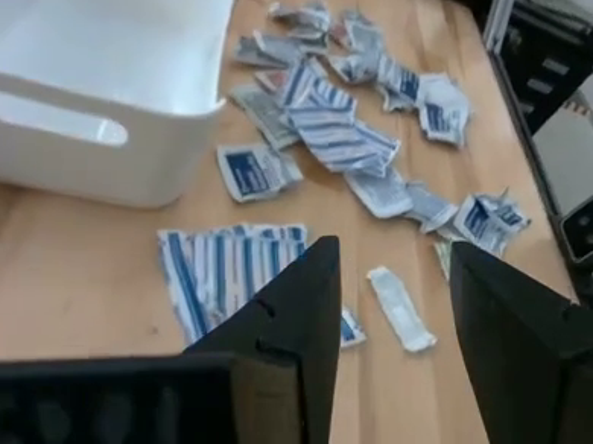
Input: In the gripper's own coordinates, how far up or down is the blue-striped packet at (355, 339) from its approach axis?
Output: 5 inches down
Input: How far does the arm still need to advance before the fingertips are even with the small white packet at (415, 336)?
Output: 6 inches
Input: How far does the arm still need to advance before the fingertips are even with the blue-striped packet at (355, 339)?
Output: 5 inches
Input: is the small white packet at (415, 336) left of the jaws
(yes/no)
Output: No
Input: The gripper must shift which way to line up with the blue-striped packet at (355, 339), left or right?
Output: Left
